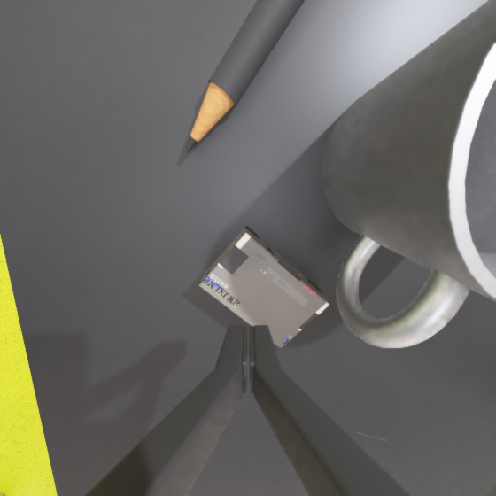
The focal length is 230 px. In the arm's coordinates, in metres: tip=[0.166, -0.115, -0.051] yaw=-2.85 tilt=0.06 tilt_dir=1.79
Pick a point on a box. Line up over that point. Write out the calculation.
Box: at (263, 288)
Where the gripper would land: (248, 287)
Offset right in the picture ≈ 0.008 m
Offset up in the picture ≈ 0.000 m
Picture right, in the arm's axes = (cos(yaw), sin(yaw)) = (cos(-2.85), sin(-2.85)) = (-0.958, -0.287)
Picture up, in the arm's axes = (-sin(yaw), cos(yaw)) = (0.287, -0.958)
Move = offset right * picture right + offset up * picture up = 0.008 * (-0.958, -0.287) + 0.000 * (0.287, -0.958) = (-0.008, -0.002) m
Target = tip + move = (0.166, -0.115) + (-0.008, -0.002) = (0.158, -0.117) m
Length of the move = sqrt((-0.008)^2 + (-0.002)^2) = 0.008 m
Already lined up (within 0.02 m)? 0.008 < 0.02, so yes
